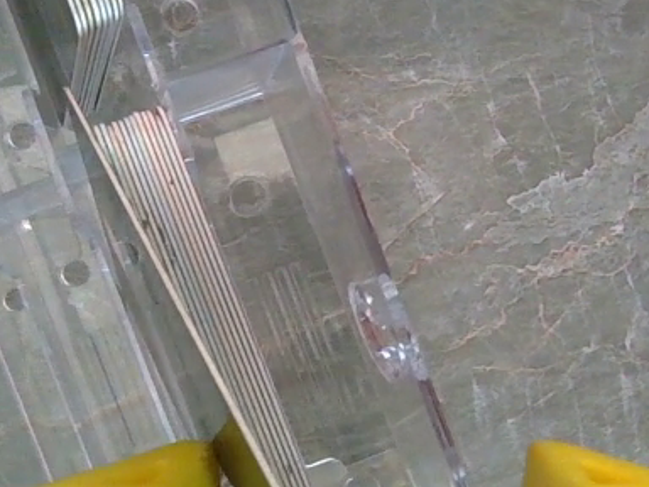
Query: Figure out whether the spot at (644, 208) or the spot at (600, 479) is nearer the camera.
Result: The spot at (600, 479)
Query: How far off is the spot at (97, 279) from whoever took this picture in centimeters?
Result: 19.4 centimetres
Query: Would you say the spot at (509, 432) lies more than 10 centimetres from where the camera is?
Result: Yes
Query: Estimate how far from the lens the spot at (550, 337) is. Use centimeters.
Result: 20.0 centimetres
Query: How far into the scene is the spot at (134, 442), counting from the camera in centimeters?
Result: 19.5 centimetres
